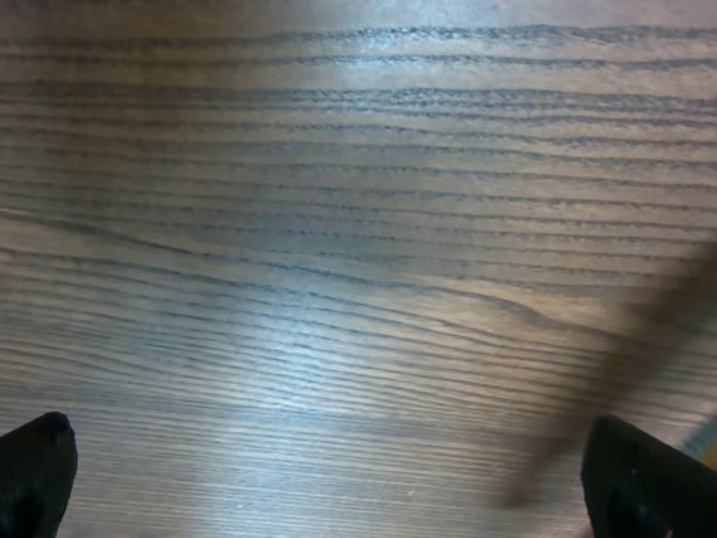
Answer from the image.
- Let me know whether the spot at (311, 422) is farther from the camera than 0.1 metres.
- yep
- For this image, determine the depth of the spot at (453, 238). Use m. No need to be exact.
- 0.18 metres
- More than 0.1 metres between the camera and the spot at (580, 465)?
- yep
